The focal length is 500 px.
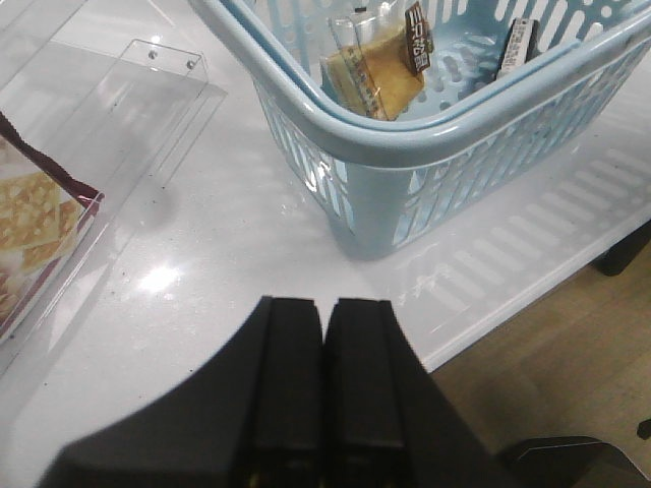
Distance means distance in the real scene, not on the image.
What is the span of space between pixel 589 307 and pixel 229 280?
96.3 cm

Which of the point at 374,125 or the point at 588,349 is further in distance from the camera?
the point at 588,349

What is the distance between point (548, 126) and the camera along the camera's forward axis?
0.358 meters

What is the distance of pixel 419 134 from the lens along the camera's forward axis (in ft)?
0.762

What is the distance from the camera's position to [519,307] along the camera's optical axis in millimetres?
375

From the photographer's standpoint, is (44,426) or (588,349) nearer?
(44,426)

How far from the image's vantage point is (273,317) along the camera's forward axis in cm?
10.5

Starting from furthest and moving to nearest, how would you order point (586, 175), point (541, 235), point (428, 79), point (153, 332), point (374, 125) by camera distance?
point (428, 79), point (586, 175), point (541, 235), point (153, 332), point (374, 125)

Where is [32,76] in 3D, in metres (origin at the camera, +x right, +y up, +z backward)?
(-0.312, 0.154, -0.534)

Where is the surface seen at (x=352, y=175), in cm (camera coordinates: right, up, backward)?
(1.6, 2.7, -29.6)

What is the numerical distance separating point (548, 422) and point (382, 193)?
900mm

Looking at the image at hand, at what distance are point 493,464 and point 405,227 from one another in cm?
29.5

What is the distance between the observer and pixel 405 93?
0.450 metres

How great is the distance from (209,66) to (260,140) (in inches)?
4.72

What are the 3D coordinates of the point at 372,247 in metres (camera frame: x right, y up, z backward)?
(0.036, -0.020, -0.384)

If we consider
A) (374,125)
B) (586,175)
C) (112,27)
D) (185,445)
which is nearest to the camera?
(185,445)

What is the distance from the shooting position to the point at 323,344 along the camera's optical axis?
100mm

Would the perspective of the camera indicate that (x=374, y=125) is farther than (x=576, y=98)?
No

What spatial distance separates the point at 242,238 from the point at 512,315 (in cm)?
22.1

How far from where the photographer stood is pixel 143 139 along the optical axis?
0.480m

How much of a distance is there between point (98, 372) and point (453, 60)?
0.424 m

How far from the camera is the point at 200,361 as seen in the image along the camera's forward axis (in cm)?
36.6

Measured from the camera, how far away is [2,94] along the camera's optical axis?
0.523m
